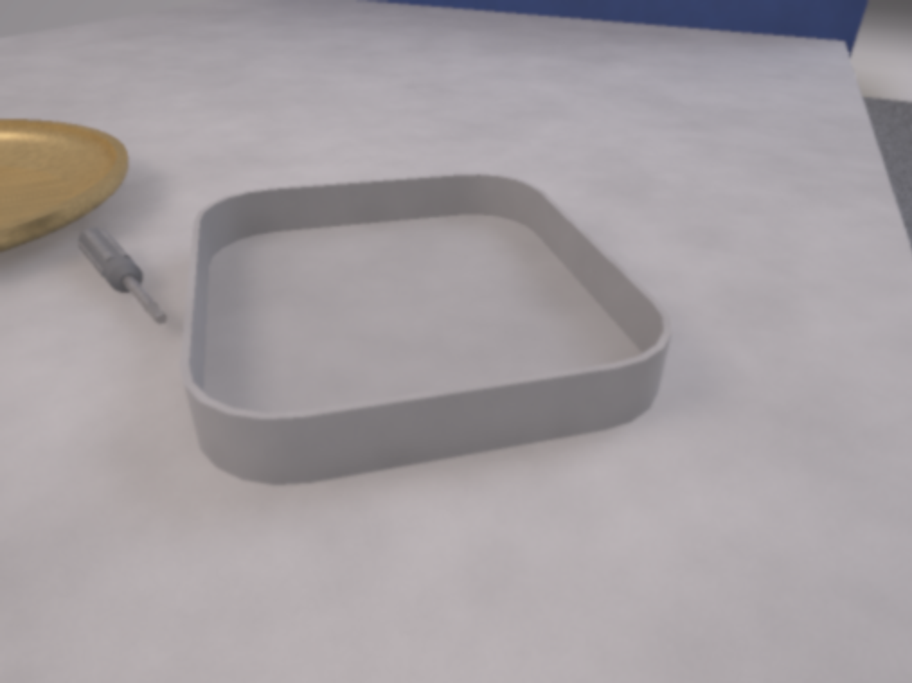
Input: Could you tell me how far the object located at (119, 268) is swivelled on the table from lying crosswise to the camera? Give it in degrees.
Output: roughly 51°
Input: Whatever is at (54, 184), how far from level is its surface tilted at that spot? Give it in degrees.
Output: roughly 1°
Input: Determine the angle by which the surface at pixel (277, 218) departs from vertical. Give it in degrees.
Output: roughly 0°
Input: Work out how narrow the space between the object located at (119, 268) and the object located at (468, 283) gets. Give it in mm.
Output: roughly 10mm
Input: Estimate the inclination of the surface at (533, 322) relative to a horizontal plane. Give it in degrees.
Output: roughly 0°
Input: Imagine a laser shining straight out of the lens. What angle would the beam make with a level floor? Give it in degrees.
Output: roughly 33°
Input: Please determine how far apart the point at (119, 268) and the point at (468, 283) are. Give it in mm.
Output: roughly 131mm
